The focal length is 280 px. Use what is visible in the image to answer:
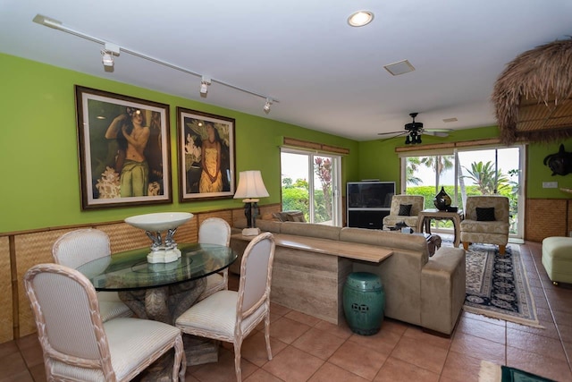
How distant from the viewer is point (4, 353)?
215 centimetres

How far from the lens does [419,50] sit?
2.29 m

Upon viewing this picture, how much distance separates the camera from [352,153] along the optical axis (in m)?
7.13

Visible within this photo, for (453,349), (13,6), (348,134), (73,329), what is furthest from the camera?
(348,134)

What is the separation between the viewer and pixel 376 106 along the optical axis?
396 centimetres

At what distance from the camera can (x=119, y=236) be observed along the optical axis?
2.94 metres

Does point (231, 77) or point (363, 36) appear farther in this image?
point (231, 77)

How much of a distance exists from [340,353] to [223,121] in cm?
320

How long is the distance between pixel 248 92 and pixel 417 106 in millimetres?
2488

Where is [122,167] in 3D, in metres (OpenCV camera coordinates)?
(-1.74, -0.25, 2.95)

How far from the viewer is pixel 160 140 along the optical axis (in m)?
3.26

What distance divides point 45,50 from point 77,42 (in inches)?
14.4

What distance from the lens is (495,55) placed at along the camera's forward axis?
7.81 ft

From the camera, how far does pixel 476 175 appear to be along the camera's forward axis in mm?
5980

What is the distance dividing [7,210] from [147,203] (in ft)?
3.73

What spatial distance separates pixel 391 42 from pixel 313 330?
2.46 metres

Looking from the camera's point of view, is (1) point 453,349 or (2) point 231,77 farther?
(2) point 231,77

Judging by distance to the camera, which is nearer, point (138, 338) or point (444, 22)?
point (138, 338)

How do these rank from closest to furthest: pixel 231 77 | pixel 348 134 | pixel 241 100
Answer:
pixel 231 77
pixel 241 100
pixel 348 134

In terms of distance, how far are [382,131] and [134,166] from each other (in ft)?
15.8

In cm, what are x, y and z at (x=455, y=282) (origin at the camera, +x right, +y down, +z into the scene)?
(141, 76, 230)

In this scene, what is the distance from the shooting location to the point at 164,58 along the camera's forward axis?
7.82ft

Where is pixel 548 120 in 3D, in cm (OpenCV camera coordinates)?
(188, -50, 197)
